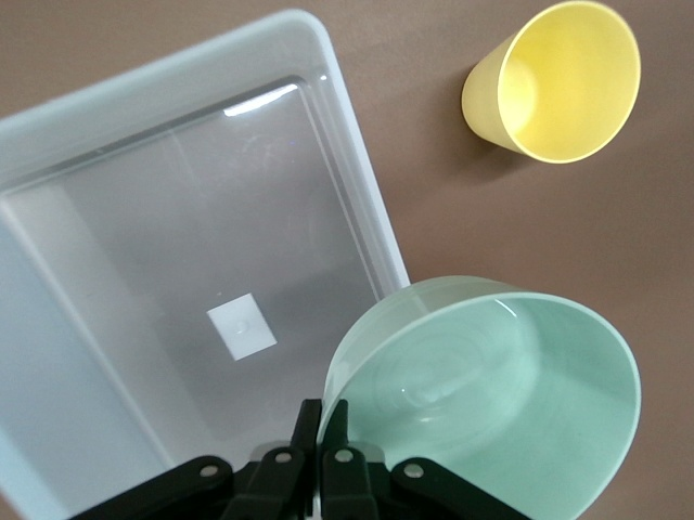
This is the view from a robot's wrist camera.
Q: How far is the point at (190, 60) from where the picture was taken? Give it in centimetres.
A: Close to 17.6 centimetres.
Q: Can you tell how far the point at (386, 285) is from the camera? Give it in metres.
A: It's roughly 0.313 metres from the lens.
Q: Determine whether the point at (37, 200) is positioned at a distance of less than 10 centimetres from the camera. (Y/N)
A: N
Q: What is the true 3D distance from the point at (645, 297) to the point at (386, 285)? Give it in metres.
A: Around 0.225 metres, point to point.
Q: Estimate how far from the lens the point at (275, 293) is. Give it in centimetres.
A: Maybe 31.2 centimetres.
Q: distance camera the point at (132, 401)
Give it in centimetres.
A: 32.5 centimetres or so.
